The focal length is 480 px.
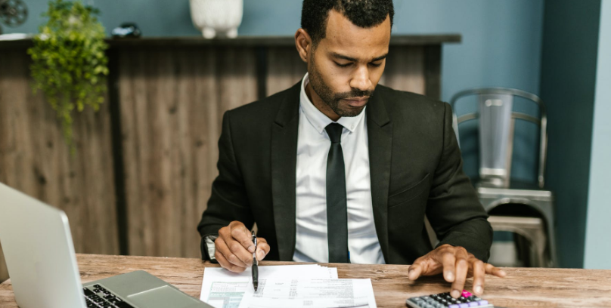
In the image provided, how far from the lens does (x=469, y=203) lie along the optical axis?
1.35 meters

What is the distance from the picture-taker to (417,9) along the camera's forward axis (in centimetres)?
277

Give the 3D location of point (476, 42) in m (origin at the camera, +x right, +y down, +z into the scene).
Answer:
(0.98, -0.64, 2.78)

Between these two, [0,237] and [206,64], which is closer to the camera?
[0,237]

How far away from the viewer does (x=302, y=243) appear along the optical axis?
140cm

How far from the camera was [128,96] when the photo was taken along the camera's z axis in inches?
101

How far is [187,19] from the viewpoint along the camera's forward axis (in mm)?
2867

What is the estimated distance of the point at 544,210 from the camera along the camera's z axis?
2.25 meters

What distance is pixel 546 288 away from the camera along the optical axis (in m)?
0.96

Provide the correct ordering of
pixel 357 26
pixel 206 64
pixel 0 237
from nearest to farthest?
pixel 0 237, pixel 357 26, pixel 206 64

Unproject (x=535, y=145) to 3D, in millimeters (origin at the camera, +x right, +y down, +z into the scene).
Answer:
(1352, -51, 2842)

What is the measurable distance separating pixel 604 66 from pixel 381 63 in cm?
129

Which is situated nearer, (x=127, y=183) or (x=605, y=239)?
(x=605, y=239)

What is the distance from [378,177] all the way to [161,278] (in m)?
0.62

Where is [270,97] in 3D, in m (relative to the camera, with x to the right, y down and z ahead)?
(-0.11, -0.18, 1.52)

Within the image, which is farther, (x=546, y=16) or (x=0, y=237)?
(x=546, y=16)

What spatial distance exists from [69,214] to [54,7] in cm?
112

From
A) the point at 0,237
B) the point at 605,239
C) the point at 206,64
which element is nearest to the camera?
the point at 0,237

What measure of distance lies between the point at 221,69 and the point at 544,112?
172 cm

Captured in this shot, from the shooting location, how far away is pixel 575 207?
228 cm

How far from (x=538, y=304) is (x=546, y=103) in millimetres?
2137

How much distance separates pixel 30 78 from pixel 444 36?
84.3 inches

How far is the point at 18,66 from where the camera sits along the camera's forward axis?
8.41 ft
